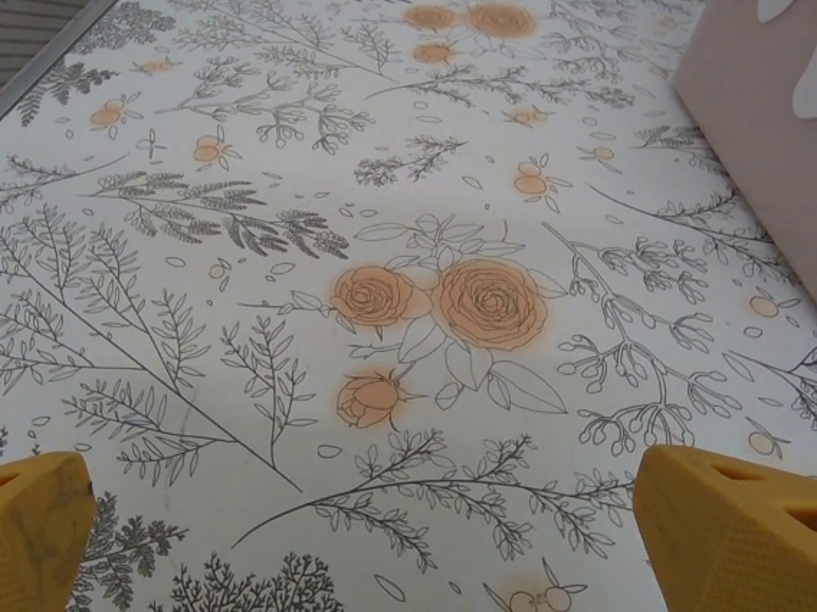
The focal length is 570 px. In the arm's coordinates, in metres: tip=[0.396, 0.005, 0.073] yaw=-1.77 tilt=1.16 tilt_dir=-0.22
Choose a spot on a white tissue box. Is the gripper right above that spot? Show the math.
White tissue box: at (760, 124)
Where the gripper would land: (357, 575)
Gap right in the picture ~ 0.155 m
Gap up in the picture ~ 0.146 m
Picture right, in the arm's axes = (cos(yaw), sin(yaw)) = (cos(-1.77), sin(-1.77)) = (-0.198, -0.980)
Picture up, in the arm's axes = (-sin(yaw), cos(yaw)) = (0.980, -0.198)
Move = gap right * picture right + gap up * picture up = 0.155 * (-0.198, -0.980) + 0.146 * (0.980, -0.198) = (0.112, -0.181) m
Target = tip + move = (0.396, 0.005) + (0.112, -0.181) = (0.508, -0.176) m
Distance to move = sqrt(0.112**2 + (-0.181)**2) = 0.213 m
Lined up (within 0.02 m)? 0.213 >= 0.02, so no
